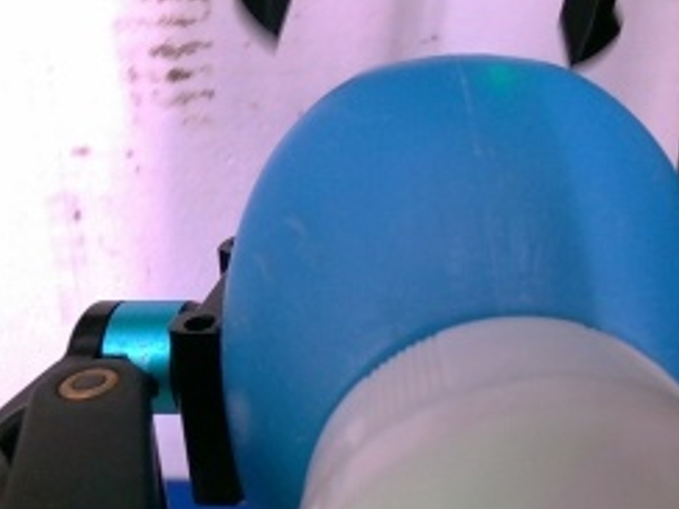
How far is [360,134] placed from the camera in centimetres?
9.0

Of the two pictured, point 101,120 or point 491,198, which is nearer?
point 491,198

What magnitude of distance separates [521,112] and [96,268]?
273 millimetres

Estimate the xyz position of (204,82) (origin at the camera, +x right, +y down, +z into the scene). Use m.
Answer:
(-0.062, -0.080, 0.288)

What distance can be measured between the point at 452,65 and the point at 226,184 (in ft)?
0.71

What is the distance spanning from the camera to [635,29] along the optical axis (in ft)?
0.87

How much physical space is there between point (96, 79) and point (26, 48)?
3.3cm

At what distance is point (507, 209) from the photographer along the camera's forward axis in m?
0.08

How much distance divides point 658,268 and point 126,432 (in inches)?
2.92

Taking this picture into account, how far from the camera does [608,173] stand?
8.6 centimetres

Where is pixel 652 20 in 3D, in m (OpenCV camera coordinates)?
(0.143, -0.107, 0.263)

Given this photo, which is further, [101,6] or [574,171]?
[101,6]

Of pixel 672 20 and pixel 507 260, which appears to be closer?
pixel 507 260

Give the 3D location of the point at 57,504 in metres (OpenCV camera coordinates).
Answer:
(-0.029, 0.026, 0.065)

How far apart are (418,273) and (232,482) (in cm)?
5.2

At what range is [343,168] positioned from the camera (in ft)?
0.29

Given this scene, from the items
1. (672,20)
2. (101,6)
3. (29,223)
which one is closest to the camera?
(672,20)

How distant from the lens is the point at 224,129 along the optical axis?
0.960 ft

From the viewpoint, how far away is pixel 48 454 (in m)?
0.07

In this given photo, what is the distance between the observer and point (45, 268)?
318mm

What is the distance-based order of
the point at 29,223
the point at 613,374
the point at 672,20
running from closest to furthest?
the point at 613,374
the point at 672,20
the point at 29,223

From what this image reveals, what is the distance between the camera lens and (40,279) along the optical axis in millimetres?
319
